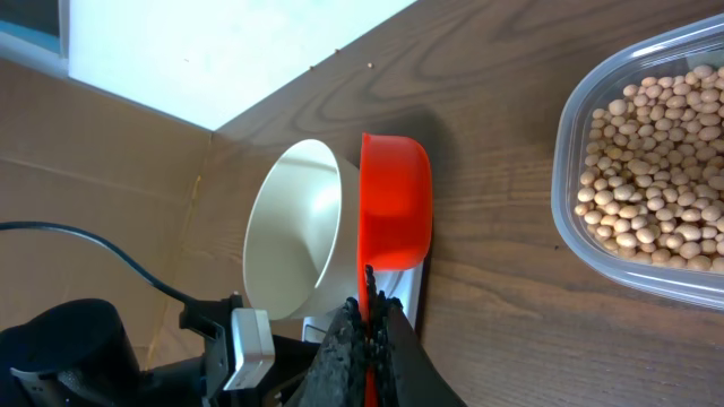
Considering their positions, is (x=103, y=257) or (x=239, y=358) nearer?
(x=239, y=358)

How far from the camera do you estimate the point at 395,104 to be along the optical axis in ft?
1.40

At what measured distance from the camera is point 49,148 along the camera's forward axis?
0.83 m

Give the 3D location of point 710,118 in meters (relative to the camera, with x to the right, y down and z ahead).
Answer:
(0.160, -0.038, 0.165)

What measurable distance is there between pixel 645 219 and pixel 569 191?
33 millimetres

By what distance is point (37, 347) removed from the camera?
8.63 inches

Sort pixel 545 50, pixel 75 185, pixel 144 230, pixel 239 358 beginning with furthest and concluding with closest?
1. pixel 144 230
2. pixel 75 185
3. pixel 545 50
4. pixel 239 358

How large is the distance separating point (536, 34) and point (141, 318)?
103.2 centimetres

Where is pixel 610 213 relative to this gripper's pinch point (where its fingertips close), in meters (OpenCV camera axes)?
(0.118, -0.029, 0.076)

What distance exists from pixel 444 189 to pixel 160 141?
35.03 inches

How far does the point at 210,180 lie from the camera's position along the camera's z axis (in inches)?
37.23

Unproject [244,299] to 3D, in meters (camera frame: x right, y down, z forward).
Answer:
(-0.185, 0.160, 0.599)

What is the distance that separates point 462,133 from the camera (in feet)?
1.11

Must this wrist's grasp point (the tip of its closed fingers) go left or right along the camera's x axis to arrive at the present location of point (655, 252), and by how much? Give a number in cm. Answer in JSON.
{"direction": "right", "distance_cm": 12.9}

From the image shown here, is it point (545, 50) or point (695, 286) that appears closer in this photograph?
point (695, 286)

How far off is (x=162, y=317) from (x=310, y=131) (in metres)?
0.71

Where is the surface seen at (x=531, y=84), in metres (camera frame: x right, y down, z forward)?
(0.140, -0.095, 0.296)

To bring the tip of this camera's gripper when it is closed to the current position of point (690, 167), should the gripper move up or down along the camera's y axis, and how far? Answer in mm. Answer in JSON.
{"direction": "up", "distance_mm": 50}

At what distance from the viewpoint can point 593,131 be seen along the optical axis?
0.614 ft

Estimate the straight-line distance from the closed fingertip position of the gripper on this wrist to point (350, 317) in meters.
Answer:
0.008

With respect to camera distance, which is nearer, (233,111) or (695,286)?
(695,286)

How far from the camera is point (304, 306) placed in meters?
0.28

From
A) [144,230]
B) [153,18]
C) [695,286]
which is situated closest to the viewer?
[695,286]

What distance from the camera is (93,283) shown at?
868 millimetres

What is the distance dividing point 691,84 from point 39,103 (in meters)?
1.11

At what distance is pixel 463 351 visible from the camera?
11.01 inches

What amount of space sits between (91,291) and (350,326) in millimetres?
1021
